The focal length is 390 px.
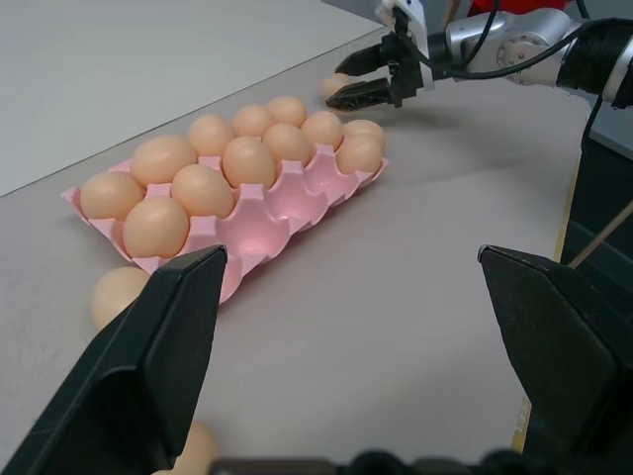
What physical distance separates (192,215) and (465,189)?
267mm

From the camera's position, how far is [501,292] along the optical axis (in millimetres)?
95

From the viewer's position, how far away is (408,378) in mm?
238

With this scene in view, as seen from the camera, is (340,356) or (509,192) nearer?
(340,356)

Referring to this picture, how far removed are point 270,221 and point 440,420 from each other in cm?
16.8

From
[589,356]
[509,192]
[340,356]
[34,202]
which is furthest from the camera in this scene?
[509,192]

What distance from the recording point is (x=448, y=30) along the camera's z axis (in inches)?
15.02

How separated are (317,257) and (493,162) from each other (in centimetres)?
25.8

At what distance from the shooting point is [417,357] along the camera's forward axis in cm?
24.9

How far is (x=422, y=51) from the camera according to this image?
375mm

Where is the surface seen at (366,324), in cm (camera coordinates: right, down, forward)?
(3.3, 5.7, 26.1)

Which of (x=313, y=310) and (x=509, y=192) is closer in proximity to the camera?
(x=313, y=310)

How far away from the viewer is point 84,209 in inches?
9.89

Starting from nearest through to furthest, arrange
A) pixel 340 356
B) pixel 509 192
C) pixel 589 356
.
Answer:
1. pixel 589 356
2. pixel 340 356
3. pixel 509 192

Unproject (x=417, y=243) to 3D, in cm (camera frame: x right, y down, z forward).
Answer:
(8.3, 0.4, 32.4)

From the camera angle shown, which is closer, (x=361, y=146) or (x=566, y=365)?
(x=566, y=365)

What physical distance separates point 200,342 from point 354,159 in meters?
0.275

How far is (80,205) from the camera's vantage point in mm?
253

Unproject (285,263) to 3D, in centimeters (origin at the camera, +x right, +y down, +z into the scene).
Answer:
(-2.4, 1.8, 28.9)

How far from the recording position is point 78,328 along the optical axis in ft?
0.744

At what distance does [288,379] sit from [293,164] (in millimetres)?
165

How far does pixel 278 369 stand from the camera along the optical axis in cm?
22.9

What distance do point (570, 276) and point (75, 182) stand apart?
345 millimetres
